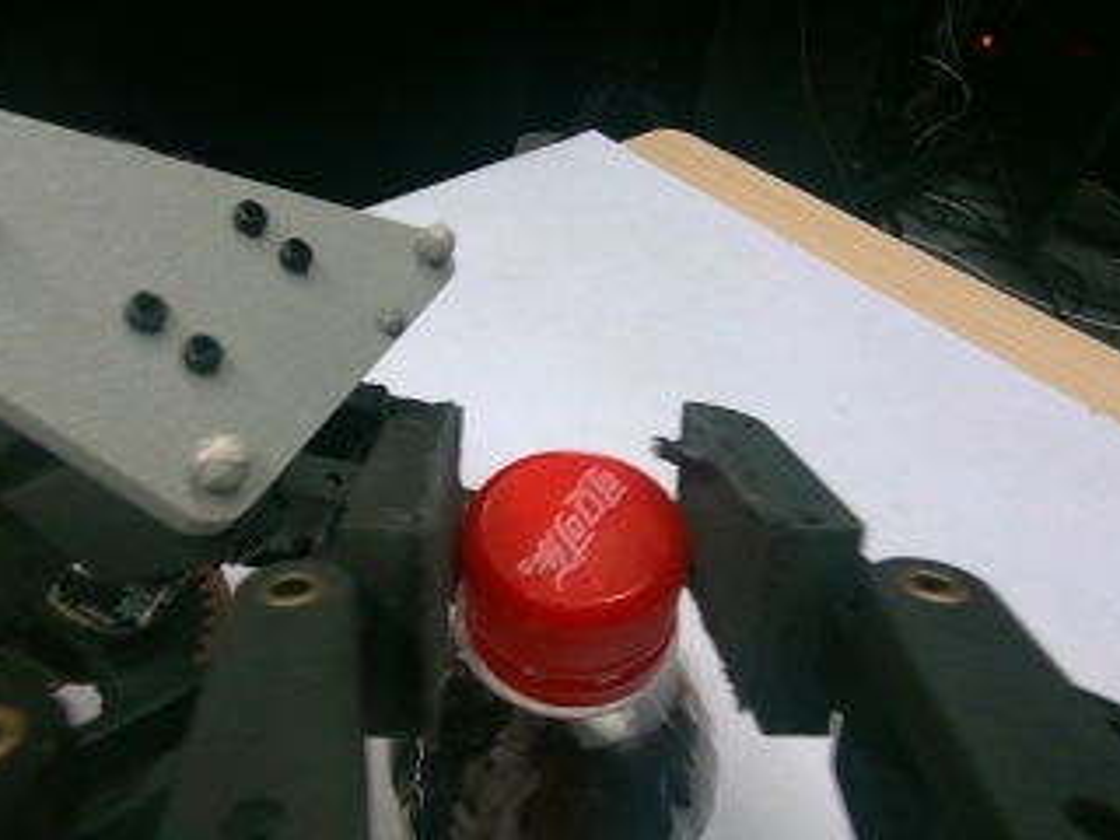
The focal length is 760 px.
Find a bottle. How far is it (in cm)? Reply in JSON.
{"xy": [568, 754], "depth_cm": 12.0}
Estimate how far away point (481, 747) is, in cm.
12.6
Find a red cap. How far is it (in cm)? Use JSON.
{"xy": [572, 530], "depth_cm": 11.0}
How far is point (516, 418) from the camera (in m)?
0.390
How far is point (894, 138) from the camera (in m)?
1.756
